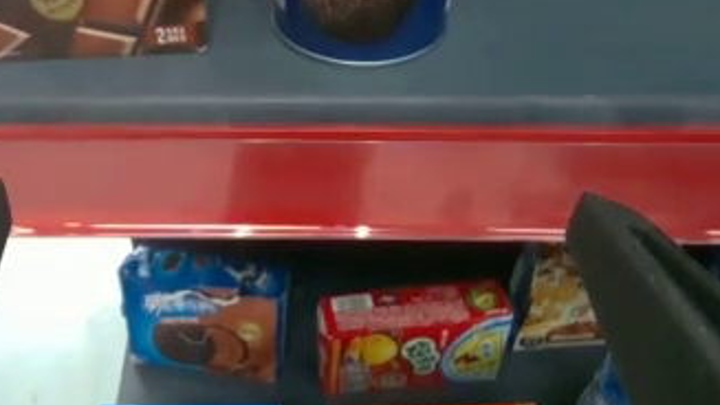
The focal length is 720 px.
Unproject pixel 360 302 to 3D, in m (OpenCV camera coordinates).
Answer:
(-0.001, 0.075, 0.542)

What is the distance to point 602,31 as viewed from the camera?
27.6 cm

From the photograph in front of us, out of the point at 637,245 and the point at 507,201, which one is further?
the point at 507,201

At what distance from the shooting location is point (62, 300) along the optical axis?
1.138m

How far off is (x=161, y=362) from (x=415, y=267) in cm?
21.8

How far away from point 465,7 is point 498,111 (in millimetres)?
56

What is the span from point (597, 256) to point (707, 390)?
0.034 metres

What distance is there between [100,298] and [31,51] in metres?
0.992

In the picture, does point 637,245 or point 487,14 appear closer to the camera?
point 637,245

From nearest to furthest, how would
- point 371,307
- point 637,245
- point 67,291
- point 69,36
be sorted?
1. point 637,245
2. point 69,36
3. point 371,307
4. point 67,291

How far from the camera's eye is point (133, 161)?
0.753 ft

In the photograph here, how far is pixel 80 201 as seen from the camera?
23.2 cm

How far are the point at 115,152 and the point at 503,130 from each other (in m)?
0.124

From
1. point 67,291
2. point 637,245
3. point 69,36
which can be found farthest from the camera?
point 67,291

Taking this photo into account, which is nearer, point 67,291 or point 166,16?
point 166,16

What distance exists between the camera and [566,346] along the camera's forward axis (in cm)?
62.9

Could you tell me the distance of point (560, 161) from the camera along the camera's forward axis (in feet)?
0.808

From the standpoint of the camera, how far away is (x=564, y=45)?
0.269 meters

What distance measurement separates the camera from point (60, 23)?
232 mm

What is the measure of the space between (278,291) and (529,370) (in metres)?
0.222

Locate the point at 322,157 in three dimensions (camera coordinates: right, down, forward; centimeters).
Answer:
(-1.3, -1.4, 23.6)

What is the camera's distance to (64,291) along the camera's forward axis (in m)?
1.152

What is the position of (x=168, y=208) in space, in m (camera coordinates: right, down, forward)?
(-0.064, 0.002, 0.236)
